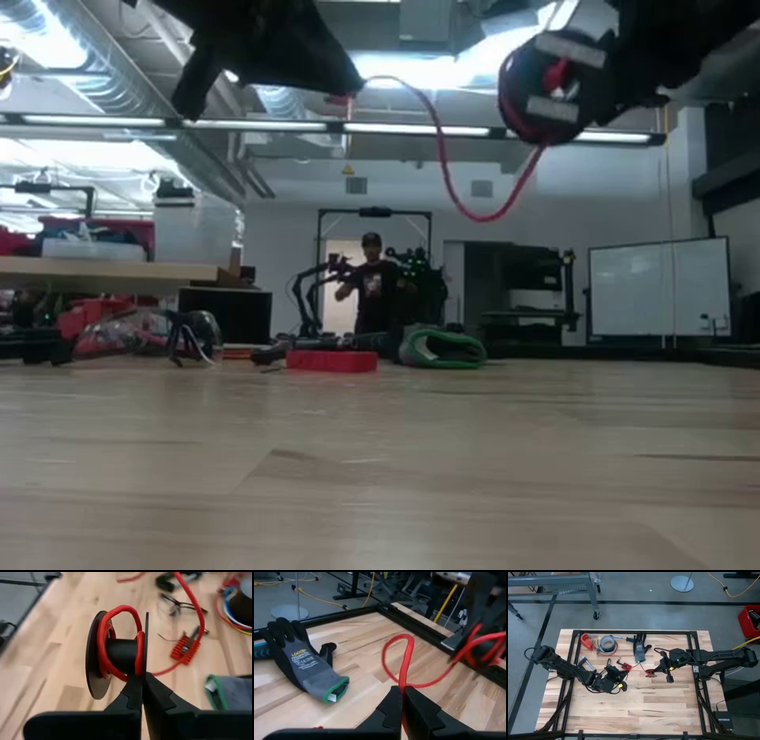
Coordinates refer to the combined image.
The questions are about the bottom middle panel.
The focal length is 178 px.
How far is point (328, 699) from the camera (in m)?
0.313
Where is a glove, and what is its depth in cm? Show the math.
Position in the image: (304, 662)
Endpoints: (259, 630), (348, 685)
Apparent size = sqrt((348 - 259)**2 + (685 - 630)**2) = 105 px
True size ~ 20.9 cm
Distance from the camera = focal length * true size / apparent size = 178 * 20.9 / 105 = 35.4 cm
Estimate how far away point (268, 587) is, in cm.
257.8
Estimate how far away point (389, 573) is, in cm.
332.3
